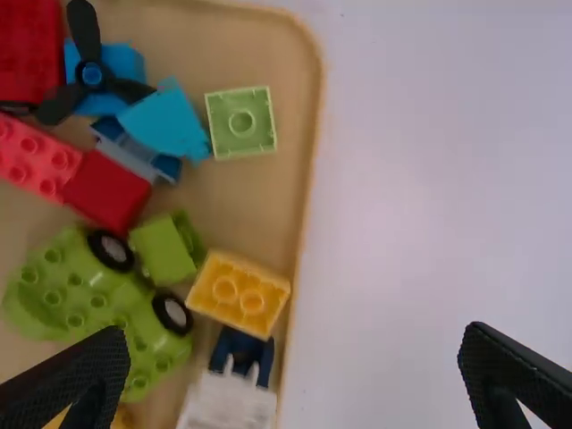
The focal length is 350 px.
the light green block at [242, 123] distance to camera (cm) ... 17.6
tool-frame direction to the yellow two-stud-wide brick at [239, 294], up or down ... down
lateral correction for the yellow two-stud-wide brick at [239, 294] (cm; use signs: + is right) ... -3.0
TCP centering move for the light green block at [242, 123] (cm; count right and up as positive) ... -2.6, +3.8
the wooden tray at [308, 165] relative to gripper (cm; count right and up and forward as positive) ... +0.8, +1.1, +12.3
